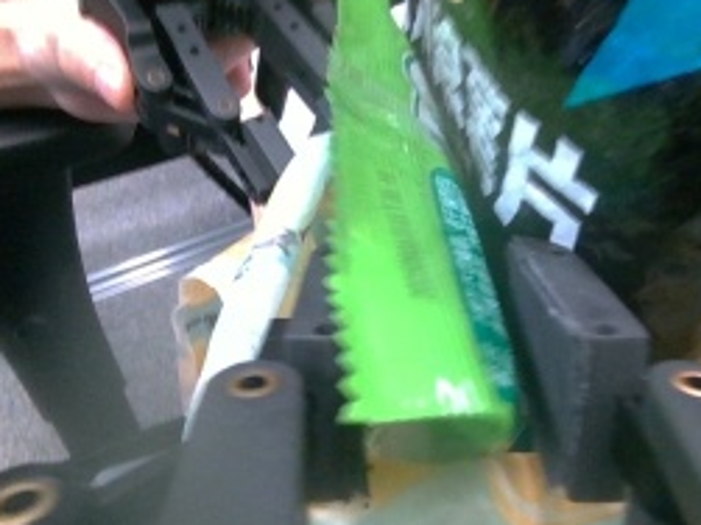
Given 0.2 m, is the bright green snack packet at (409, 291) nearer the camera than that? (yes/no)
yes
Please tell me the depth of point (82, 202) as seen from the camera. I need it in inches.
approx. 66.4 in
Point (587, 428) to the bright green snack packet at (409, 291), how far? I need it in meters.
approx. 0.028 m
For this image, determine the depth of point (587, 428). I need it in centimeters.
approx. 7.1 cm
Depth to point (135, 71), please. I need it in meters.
approx. 0.187 m
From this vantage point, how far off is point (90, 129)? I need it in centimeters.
approx. 31.7 cm
